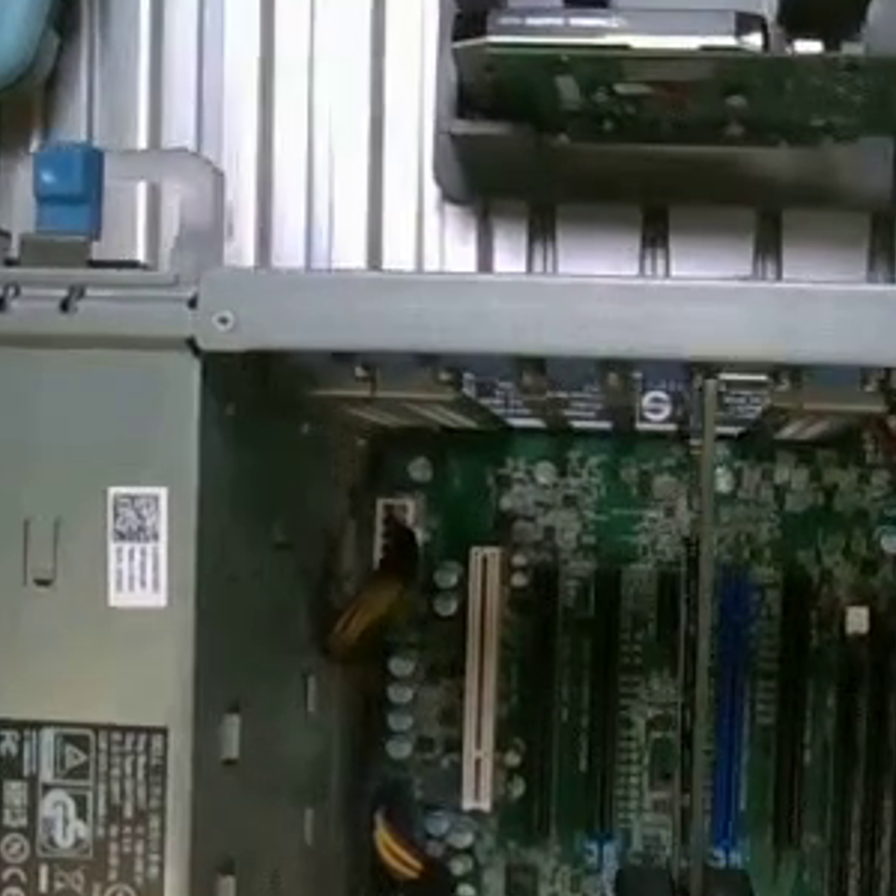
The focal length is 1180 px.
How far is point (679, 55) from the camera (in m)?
0.33
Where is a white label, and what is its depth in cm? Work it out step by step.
Pixel: (138, 506)
Edges: (137, 488), (137, 607)
Apparent span = 607 - 488 = 119 px
Physical span: about 2.5 cm
Depth = focal length * physical span / apparent span = 1180 * 2.5 / 119 = 24.8 cm
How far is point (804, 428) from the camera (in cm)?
34.0
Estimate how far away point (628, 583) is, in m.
0.39
